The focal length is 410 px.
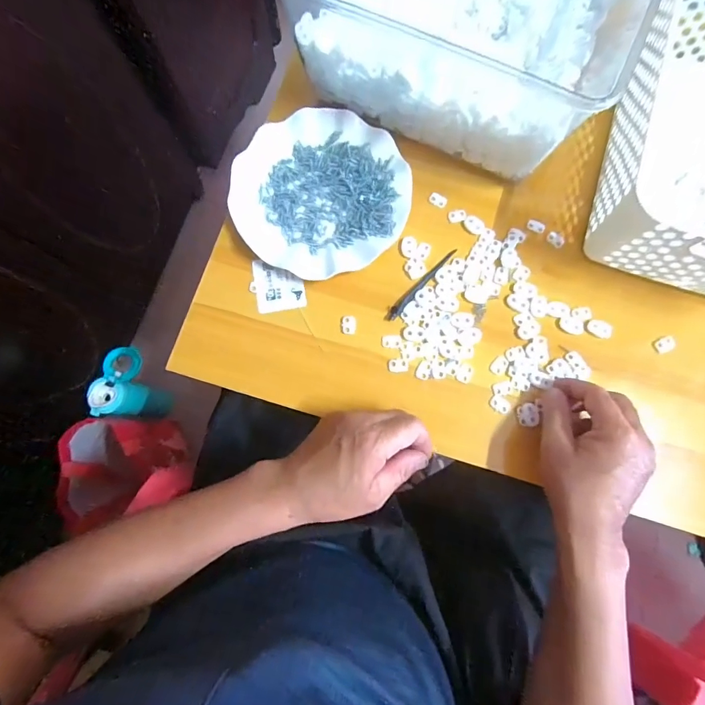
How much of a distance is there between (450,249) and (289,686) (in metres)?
0.39

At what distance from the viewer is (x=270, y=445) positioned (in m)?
0.43

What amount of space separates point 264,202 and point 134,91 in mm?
457

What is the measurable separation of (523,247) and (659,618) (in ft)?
2.86

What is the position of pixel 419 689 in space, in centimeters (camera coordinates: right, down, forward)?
(4.8, 24.2, 29.5)

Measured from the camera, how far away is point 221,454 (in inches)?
17.64

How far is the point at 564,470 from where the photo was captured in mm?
335

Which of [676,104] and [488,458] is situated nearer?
[488,458]

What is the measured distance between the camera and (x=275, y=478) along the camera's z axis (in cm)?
33.2

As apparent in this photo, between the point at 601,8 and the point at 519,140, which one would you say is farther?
the point at 601,8

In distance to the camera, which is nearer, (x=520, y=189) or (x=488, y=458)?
(x=488, y=458)

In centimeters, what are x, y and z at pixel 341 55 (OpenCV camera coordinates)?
(-1.0, -27.4, 37.9)

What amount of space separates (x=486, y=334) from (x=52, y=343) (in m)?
0.71

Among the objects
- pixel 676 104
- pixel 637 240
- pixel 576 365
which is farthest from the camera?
pixel 676 104

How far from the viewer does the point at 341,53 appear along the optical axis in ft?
1.24

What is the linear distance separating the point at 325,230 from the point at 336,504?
0.27 metres

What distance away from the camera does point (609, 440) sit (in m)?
0.32

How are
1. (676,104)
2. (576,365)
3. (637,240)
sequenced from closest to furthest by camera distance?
(637,240), (576,365), (676,104)

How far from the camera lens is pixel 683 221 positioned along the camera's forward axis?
41.9 cm

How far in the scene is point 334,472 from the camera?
31.3 cm

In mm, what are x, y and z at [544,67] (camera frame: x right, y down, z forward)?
(199, -296, 427)

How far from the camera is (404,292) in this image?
0.42m

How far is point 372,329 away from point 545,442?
18.8 cm
